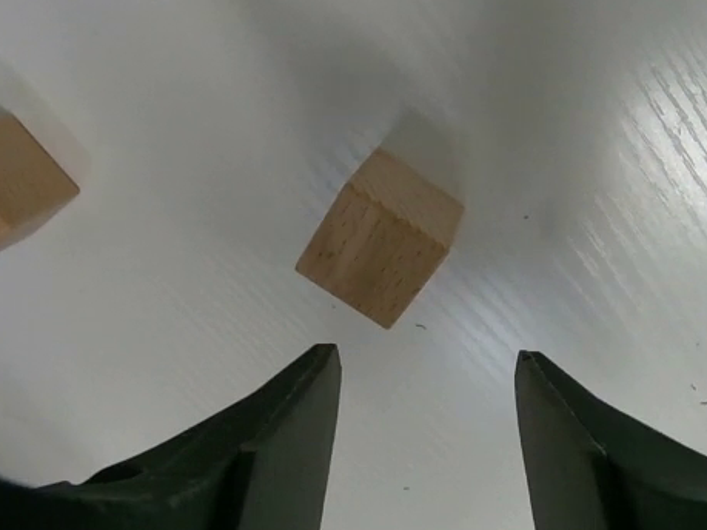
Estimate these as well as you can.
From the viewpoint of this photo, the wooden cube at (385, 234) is 15 centimeters away.
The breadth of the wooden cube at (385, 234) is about 3 centimeters.
